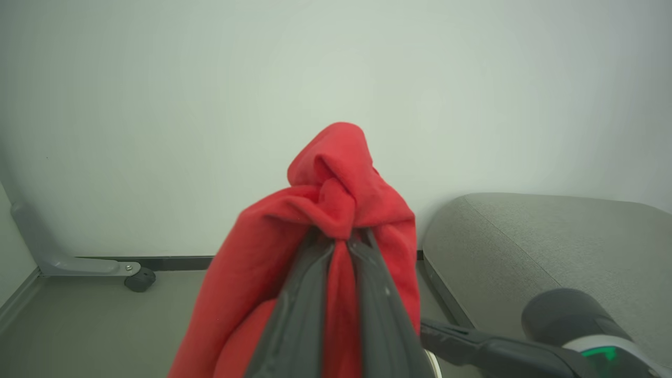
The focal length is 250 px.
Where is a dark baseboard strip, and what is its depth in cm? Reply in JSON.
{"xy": [169, 263], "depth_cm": 67.3}
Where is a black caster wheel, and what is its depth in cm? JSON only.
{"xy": [138, 281], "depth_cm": 60.0}
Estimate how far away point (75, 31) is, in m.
0.388
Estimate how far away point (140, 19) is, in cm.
40.5
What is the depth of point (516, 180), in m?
0.817
